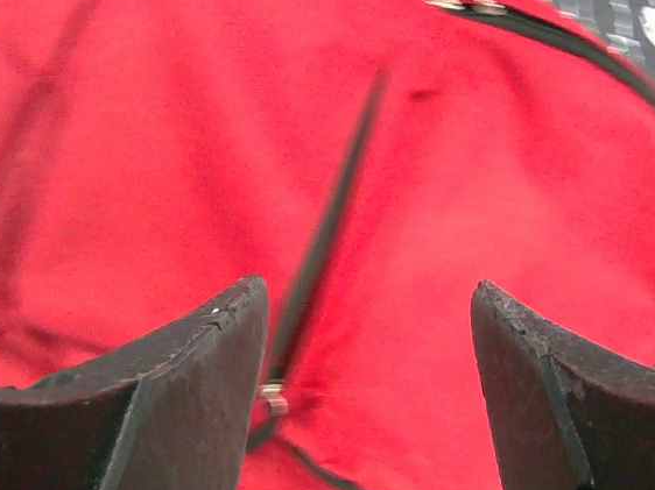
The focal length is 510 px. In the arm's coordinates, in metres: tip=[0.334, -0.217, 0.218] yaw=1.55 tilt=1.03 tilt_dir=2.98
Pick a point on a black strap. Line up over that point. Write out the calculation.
Black strap: pixel (303, 290)
Going straight down, the gripper lands at: (318, 292)
Error right in the image ≈ -0.009 m
Error up in the image ≈ 0.001 m
Image right, in the arm's axes = (cos(yaw), sin(yaw)) = (cos(1.55), sin(1.55)) = (0.021, 1.000)
Image up, in the arm's axes = (-sin(yaw), cos(yaw)) = (-1.000, 0.021)
Move = error right × image right + error up × image up = -0.009 × (0.021, 1.000) + 0.001 × (-1.000, 0.021) = (-0.001, -0.009) m
Goal = tip + move = (0.334, -0.217) + (-0.001, -0.009) = (0.333, -0.226) m
Distance to move = √((-0.001)² + (-0.009)²) = 0.009 m
Lined up before the move (within 0.02 m)? 0.009 < 0.02, so yes
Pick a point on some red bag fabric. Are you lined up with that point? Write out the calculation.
Red bag fabric: pixel (173, 65)
Going straight down, the gripper lands at: (318, 292)
Error right in the image ≈ -0.078 m
Error up in the image ≈ 0.117 m
Image right, in the arm's axes = (cos(yaw), sin(yaw)) = (cos(1.55), sin(1.55)) = (0.021, 1.000)
Image up, in the arm's axes = (-sin(yaw), cos(yaw)) = (-1.000, 0.021)
Move = error right × image right + error up × image up = -0.078 × (0.021, 1.000) + 0.117 × (-1.000, 0.021) = (-0.119, -0.076) m
Goal = tip + move = (0.334, -0.217) + (-0.119, -0.076) = (0.215, -0.293) m
Distance to move = √((-0.119)² + (-0.076)²) = 0.141 m
Lined up (within 0.02 m)? 0.141 ≥ 0.02, so no
